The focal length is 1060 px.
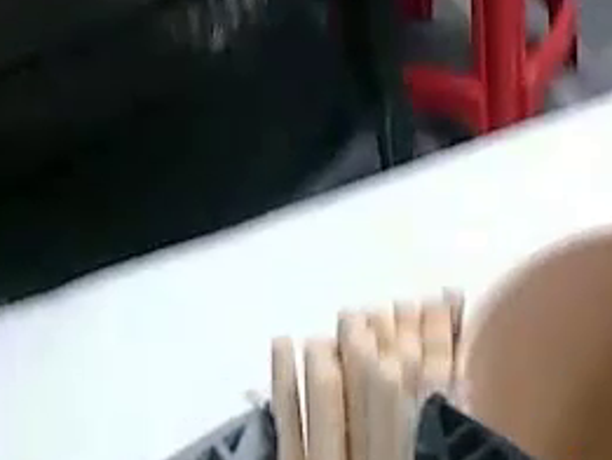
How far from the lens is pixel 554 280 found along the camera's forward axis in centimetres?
20.5

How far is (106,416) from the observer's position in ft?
1.258

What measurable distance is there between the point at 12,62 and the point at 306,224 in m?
0.307

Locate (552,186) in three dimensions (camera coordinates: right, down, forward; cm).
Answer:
(10.1, -1.8, 43.5)

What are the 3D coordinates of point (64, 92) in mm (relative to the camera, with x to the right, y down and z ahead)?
(-154, -88, 682)

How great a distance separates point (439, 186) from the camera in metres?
0.439

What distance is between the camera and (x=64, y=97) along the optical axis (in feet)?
2.246

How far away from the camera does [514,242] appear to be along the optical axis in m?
0.418

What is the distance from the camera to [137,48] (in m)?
0.684

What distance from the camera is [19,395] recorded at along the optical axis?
392mm

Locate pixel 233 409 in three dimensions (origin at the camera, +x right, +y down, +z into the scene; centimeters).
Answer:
(-2.6, 6.4, 38.1)

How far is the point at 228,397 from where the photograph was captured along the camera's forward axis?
0.384m

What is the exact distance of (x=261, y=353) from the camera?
39.4 cm

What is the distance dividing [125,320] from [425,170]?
139 mm
